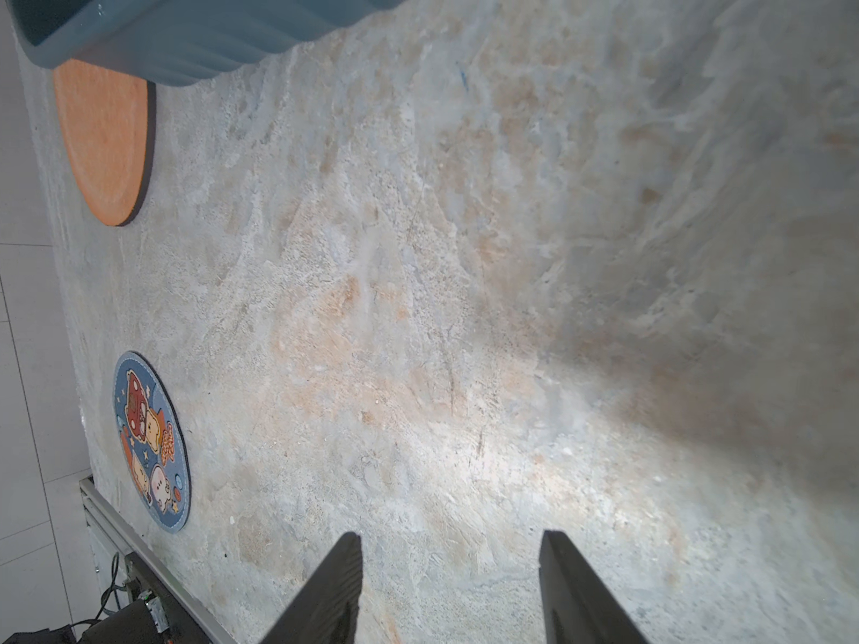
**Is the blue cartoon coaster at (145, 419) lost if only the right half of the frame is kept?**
yes

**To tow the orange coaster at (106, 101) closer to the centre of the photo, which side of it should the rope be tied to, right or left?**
right

